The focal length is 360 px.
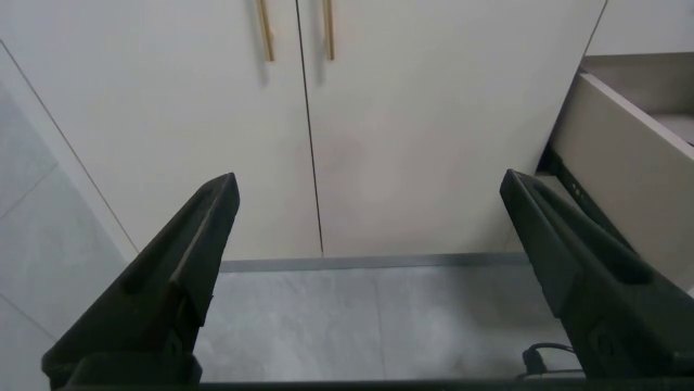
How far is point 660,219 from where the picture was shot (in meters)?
0.412

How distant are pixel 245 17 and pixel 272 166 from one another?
235 millimetres

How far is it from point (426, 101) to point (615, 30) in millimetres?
270

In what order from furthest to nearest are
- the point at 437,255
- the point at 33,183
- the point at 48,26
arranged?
the point at 437,255 → the point at 33,183 → the point at 48,26

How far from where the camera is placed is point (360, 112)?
546mm

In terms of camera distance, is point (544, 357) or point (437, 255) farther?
point (437, 255)

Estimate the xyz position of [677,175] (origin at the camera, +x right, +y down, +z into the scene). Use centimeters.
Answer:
(37.3, -2.8, 38.8)

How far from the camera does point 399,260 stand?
0.853 metres

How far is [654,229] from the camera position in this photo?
42.3 cm

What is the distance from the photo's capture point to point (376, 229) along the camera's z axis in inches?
28.47

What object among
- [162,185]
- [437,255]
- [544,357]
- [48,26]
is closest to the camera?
[48,26]

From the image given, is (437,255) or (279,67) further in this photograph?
(437,255)

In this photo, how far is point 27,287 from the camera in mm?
493

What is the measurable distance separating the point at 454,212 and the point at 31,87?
2.332 feet

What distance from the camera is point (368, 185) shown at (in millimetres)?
643

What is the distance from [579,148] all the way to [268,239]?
1.900 ft

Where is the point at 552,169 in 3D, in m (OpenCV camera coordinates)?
(0.363, -0.054, 0.611)

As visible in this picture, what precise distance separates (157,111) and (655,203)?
0.676 m

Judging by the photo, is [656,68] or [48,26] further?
[656,68]

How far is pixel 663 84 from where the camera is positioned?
0.657 metres

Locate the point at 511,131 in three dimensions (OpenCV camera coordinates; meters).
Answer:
(0.276, -0.114, 0.582)

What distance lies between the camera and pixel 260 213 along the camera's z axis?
67.4 centimetres

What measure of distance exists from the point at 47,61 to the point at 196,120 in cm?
19.5
